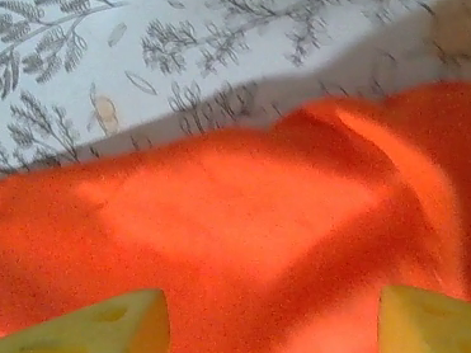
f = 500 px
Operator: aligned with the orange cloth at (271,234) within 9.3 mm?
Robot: no
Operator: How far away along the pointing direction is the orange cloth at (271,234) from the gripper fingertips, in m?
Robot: 0.051
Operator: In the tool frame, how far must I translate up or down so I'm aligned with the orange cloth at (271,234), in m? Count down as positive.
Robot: 0.021
